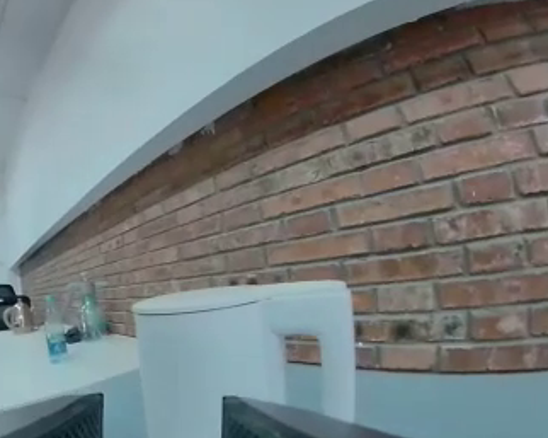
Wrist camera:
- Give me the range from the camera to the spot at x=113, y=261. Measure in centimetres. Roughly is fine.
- About 101 centimetres
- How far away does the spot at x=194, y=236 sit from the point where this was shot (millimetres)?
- About 787 millimetres
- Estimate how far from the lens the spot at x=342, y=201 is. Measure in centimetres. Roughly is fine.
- About 61 centimetres
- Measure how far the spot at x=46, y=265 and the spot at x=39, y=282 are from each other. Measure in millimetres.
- About 380 millimetres
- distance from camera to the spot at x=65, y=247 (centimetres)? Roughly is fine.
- About 134 centimetres
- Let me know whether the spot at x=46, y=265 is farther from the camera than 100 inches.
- No
